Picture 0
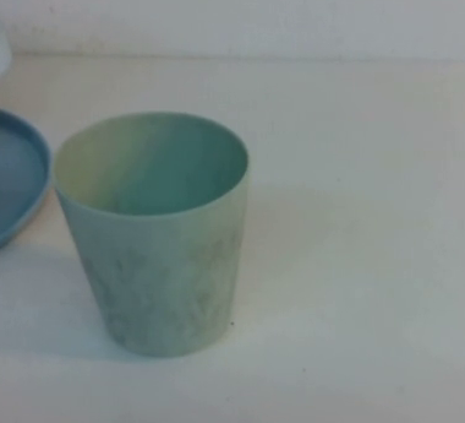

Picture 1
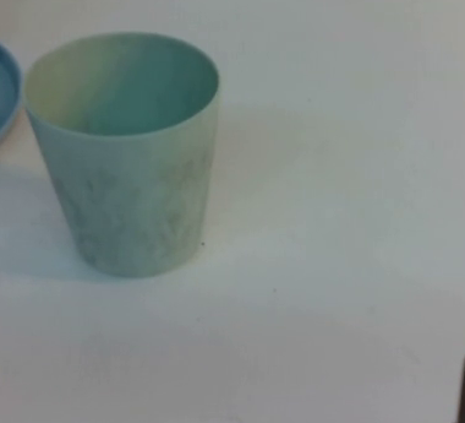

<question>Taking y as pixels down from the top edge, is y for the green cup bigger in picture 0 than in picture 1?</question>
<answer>Yes</answer>
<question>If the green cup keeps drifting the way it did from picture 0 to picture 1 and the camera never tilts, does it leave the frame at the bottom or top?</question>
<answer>Top</answer>
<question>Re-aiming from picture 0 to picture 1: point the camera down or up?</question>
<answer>Down</answer>
